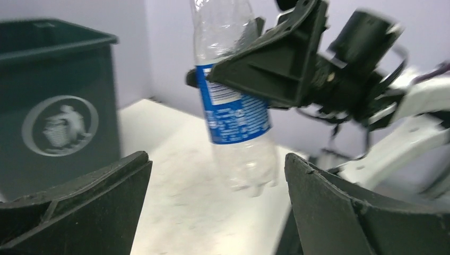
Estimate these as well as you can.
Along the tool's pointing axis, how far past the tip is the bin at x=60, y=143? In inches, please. ~7.3 in
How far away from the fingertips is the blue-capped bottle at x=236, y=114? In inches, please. ~2.6 in
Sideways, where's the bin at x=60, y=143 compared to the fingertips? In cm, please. 32.6 cm left
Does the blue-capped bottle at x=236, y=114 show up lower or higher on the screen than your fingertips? higher
